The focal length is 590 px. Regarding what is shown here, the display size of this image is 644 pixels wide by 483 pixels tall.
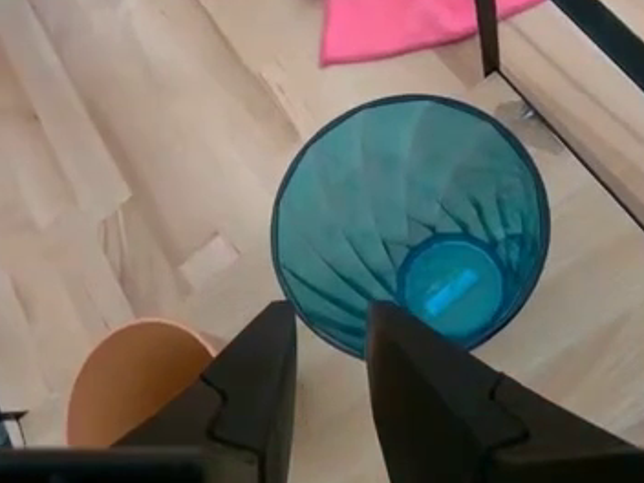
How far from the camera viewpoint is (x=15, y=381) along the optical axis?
476 millimetres

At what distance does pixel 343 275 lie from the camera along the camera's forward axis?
0.221 metres

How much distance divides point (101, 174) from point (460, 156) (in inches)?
14.92

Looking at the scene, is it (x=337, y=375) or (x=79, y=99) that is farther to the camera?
(x=79, y=99)

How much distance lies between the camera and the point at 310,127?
1.459 ft

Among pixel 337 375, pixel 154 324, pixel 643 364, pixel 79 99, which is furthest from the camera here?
pixel 79 99

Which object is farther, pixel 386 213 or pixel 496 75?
pixel 496 75

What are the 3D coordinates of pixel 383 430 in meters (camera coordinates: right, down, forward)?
(0.010, 0.031, 0.100)

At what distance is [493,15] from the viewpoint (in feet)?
1.012

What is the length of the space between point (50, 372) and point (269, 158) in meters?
0.246

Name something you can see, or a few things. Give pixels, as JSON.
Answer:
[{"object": "teal tumbler", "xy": [412, 227]}]

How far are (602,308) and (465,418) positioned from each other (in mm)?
281

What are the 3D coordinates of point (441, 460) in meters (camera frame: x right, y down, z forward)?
(0.015, 0.027, 0.076)

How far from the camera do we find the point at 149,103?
1.641 ft

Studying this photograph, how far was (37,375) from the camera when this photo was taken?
470mm

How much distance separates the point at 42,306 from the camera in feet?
1.590

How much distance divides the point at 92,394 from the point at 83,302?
0.725 feet

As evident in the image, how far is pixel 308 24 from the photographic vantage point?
468 mm
